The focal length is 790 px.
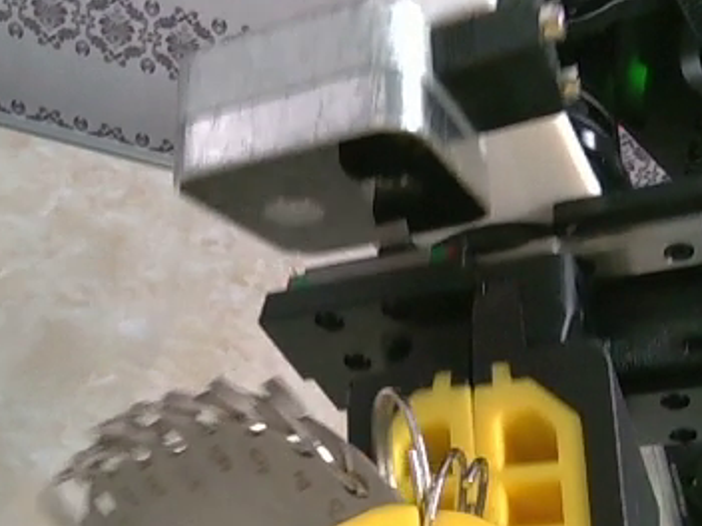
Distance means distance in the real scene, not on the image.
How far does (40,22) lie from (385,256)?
25.90 inches

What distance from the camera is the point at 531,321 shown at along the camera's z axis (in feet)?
0.485

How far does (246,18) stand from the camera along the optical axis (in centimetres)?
69.8

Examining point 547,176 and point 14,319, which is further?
point 14,319

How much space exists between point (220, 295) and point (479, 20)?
1.591 ft

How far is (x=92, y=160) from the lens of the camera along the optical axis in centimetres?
68.1

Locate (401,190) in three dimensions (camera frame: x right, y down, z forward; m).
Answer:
(0.009, -0.012, 0.132)

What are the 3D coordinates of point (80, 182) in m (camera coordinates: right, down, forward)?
(-0.217, -0.065, 0.655)

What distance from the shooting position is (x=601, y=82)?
0.734 feet

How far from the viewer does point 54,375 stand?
50.1cm

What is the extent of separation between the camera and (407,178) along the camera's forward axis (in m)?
0.127

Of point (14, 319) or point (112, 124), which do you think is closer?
point (14, 319)

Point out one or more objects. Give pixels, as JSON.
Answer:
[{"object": "keyring", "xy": [182, 469]}]

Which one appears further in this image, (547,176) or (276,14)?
(276,14)

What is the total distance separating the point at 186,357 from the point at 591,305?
404 mm

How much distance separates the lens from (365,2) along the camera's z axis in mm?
115

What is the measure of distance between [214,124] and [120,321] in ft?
1.480

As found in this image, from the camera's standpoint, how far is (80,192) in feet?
2.120
